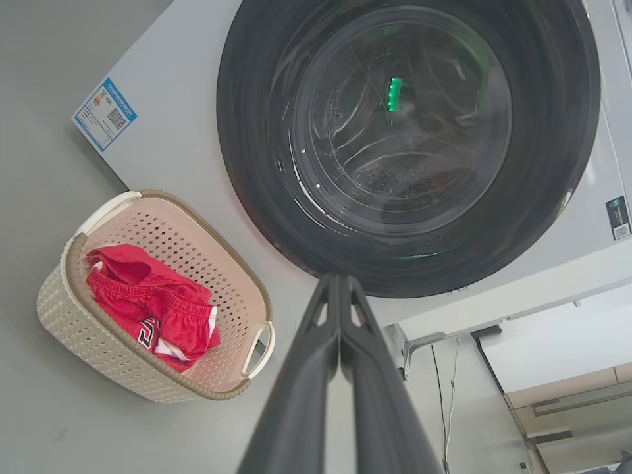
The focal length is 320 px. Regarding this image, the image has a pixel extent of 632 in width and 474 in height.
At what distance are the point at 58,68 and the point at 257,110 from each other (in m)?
0.322

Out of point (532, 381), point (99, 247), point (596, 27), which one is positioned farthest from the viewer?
point (532, 381)

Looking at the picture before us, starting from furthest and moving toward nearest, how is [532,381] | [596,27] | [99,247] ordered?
[532,381] > [99,247] > [596,27]

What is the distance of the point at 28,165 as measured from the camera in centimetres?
42.6

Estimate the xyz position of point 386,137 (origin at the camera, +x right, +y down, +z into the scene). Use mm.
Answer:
(104, -145, 469)

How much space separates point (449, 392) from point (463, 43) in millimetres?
1819

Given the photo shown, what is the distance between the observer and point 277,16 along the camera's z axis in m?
0.398

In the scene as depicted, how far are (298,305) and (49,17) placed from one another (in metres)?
0.601

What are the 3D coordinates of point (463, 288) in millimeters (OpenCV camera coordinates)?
(234, 82, 483)

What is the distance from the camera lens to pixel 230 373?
46.9 cm

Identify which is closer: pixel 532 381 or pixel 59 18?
pixel 59 18

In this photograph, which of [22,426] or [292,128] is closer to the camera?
[22,426]

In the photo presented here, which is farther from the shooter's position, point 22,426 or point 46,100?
point 46,100

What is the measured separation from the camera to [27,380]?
1.145 ft

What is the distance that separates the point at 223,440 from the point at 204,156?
1.548ft

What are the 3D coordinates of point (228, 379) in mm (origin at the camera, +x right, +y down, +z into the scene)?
(-124, 203, 457)

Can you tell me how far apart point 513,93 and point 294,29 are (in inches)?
11.01

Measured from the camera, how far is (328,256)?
49.4cm

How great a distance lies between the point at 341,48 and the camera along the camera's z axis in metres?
0.423

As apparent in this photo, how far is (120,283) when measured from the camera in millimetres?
428

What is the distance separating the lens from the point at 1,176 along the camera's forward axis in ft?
1.293

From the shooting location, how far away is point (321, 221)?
1.629ft

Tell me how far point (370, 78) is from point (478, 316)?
1047 mm
